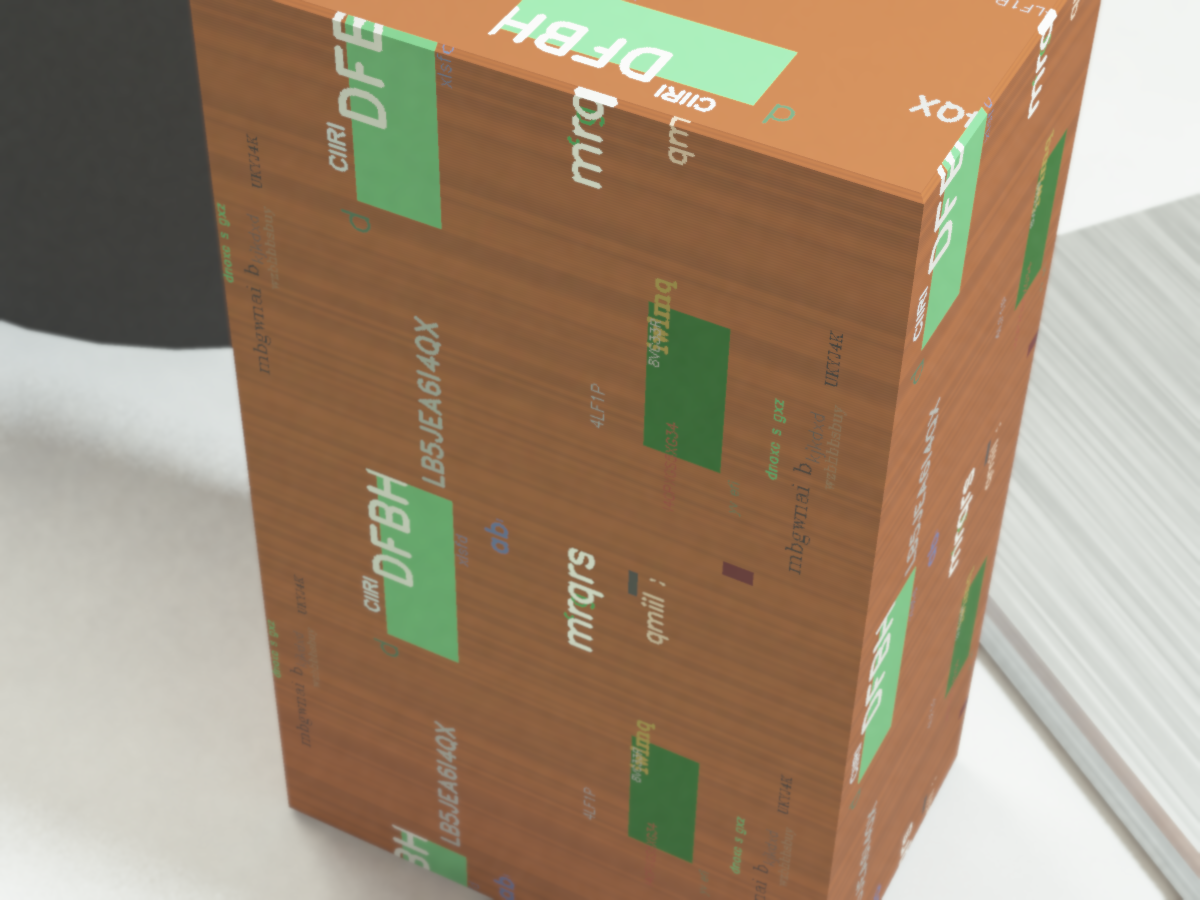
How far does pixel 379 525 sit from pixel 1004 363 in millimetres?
95

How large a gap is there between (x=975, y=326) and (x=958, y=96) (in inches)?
1.66

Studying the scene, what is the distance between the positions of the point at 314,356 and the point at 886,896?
14.4cm

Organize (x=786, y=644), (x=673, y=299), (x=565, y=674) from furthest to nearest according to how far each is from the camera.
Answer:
(x=565, y=674) → (x=786, y=644) → (x=673, y=299)

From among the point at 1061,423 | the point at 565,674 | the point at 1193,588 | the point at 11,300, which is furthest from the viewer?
the point at 11,300

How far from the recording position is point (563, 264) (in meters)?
0.289

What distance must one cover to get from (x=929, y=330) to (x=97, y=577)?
0.218m

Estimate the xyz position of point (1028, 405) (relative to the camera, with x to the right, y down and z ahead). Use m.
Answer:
(0.087, -0.009, 0.468)

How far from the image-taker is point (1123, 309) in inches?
19.32

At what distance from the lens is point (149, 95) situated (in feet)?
1.469

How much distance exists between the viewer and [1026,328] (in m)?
0.337

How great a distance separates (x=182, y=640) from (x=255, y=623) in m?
0.014

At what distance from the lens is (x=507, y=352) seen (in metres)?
0.304

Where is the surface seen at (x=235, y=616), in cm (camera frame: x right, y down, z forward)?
(-7.0, 3.2, 43.8)

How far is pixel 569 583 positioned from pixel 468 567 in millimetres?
18

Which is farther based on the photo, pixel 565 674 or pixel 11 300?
pixel 11 300

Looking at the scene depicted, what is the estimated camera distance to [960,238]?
0.278 meters

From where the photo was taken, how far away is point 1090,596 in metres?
0.429

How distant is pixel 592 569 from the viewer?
32.3 cm

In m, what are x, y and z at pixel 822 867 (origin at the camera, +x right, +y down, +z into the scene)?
(0.033, 0.062, 0.341)

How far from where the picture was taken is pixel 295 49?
0.288 metres

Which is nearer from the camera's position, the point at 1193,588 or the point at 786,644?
the point at 786,644
